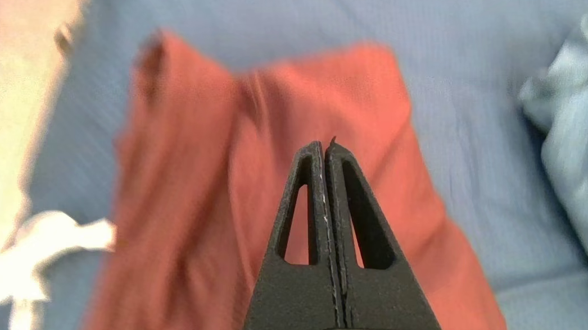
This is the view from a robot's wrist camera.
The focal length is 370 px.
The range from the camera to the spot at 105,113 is 26.4 centimetres.
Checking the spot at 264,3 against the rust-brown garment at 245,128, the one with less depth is the rust-brown garment at 245,128.
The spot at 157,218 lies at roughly 19.5 centimetres from the camera.
